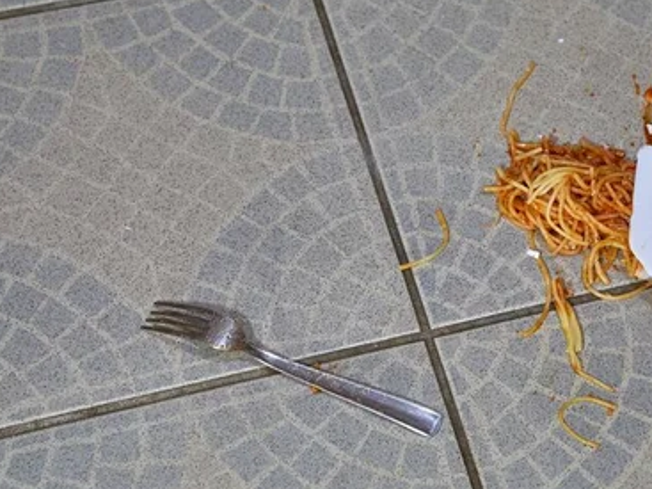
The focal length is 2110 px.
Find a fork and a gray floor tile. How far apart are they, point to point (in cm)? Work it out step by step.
Fork: pixel (238, 340), depth ≈ 127.8 cm
Gray floor tile: pixel (580, 82), depth ≈ 140.4 cm
Difference across the image ≈ 26.7 cm
Depth difference = 140.4 - 127.8 = 12.6 cm
Total distance = √(difference across the image² + depth difference²) = √(26.7² + 12.6²) = 29.5 cm
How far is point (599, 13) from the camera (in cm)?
143.9
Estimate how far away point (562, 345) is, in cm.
130.3
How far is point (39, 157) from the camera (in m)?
1.346
